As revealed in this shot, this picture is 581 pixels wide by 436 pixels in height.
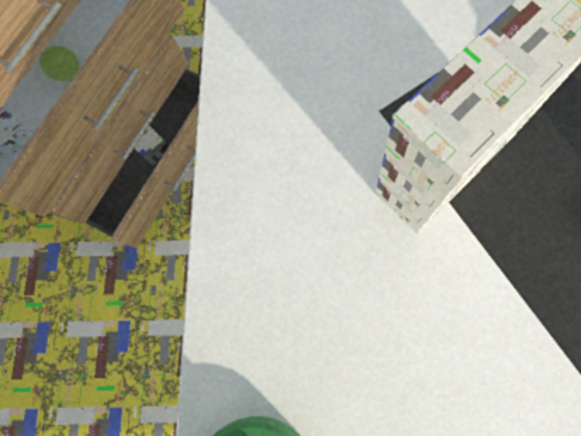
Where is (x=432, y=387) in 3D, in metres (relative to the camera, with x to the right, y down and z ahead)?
(0.139, 0.164, 0.476)

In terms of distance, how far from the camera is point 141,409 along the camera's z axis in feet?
4.357

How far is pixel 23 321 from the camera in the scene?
1408 millimetres

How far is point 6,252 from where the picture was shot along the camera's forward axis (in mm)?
1453

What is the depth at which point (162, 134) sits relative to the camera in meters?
1.461

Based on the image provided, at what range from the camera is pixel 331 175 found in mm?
530

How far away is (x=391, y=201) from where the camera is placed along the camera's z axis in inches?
19.24

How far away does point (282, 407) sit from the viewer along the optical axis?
489 mm

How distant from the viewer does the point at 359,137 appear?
0.535m

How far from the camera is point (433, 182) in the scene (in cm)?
35.0
